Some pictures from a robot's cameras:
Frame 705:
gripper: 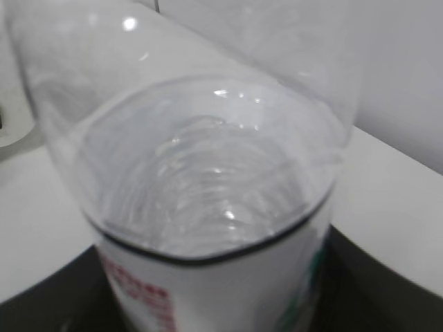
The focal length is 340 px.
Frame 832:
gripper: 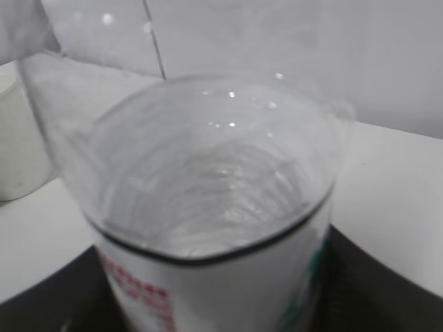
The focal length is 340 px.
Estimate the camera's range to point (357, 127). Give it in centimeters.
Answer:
30.7
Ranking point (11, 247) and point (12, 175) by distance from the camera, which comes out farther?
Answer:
point (12, 175)
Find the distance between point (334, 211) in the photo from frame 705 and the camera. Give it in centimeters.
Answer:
28.7
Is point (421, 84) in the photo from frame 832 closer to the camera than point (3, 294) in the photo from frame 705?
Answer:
No.
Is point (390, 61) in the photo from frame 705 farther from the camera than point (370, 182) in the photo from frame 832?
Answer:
Yes.
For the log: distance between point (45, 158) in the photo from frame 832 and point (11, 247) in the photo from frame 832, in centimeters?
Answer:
9.3
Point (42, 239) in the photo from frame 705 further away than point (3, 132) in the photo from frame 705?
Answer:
No.
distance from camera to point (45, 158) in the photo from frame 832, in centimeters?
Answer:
32.1
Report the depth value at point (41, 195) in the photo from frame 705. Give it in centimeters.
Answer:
29.4
